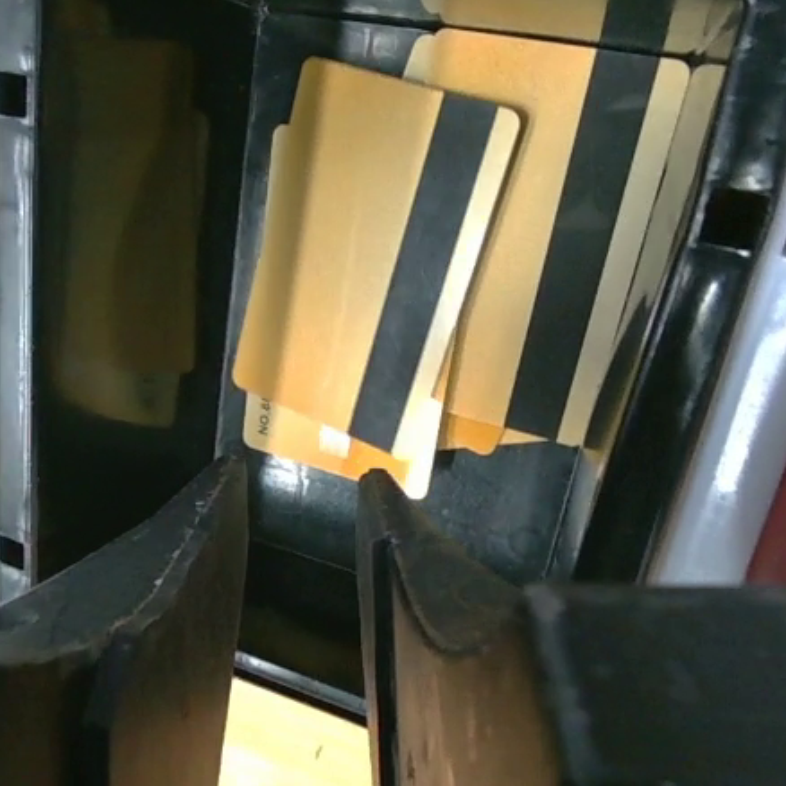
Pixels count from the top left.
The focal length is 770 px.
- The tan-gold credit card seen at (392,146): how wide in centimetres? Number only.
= 5.2
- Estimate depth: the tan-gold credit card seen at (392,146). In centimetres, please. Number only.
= 17.7
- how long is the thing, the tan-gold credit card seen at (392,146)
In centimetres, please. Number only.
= 8.4
